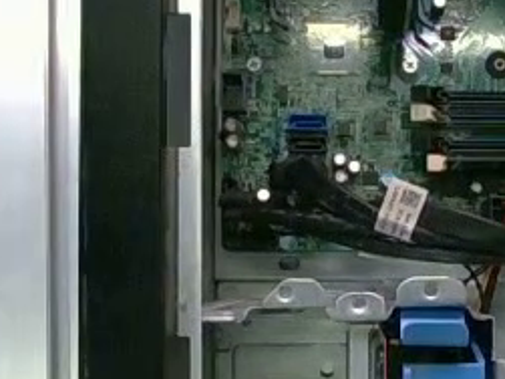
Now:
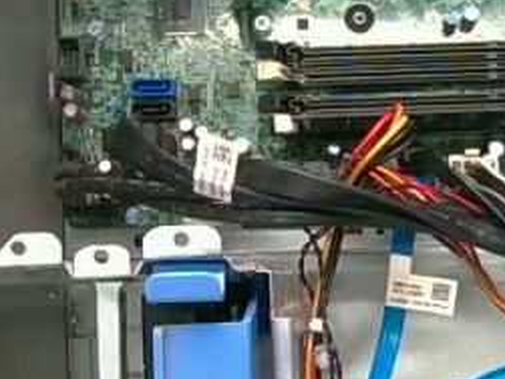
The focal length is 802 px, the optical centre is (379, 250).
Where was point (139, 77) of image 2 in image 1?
[294, 112]
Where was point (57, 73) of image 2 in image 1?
[222, 107]
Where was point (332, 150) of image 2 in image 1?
[475, 188]
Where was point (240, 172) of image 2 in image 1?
[422, 215]
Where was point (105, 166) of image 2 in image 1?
[263, 195]
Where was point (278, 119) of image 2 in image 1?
[431, 159]
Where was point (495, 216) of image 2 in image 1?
out of view
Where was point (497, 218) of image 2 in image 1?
out of view
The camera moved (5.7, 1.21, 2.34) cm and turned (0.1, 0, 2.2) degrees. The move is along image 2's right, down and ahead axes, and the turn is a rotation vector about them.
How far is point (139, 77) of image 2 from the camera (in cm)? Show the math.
In image 1: (294, 112)
Lens distortion: small
With the camera's turn undone = (294, 112) rotated by (-0.1, 0, -2.2) degrees = (289, 117)
Disparity in x = 289 − 139 = 150 px
Pixels from centre = 289 − 379 = -90 px
Depth = (focal length × move right − pixels from centre × move ahead) ÷ disparity = (802 × 5.7 − (-90) × 2.34) ÷ 150 = (4571.4 − (-210.6)) ÷ 150 = 4782 ÷ 150 = 31.9 cm
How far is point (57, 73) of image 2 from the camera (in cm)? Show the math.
In image 1: (222, 107)
Lens distortion: small
With the camera's turn undone = (222, 107) rotated by (-0.1, 0, -2.2) degrees = (217, 115)
Disparity in x = 217 − 57 = 160 px
Pixels from centre = 217 − 379 = -162 px
Depth = (focal length × move right − pixels from centre × move ahead) ÷ disparity = (802 × 5.7 − (-162) × 2.34) ÷ 160 = (4571.4 − (-379.08)) ÷ 160 = 4950.48 ÷ 160 = 30.9 cm
